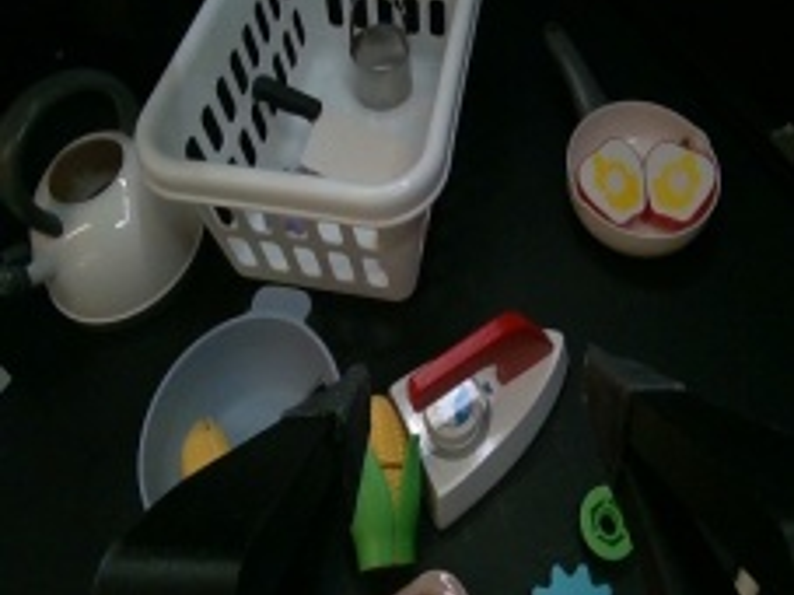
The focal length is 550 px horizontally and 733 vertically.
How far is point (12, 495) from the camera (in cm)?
36.8
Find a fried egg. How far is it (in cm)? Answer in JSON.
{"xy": [648, 176], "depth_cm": 43.3}
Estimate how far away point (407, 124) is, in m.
0.477
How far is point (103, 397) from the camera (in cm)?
40.0
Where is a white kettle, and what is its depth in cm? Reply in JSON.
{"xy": [92, 222], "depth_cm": 38.8}
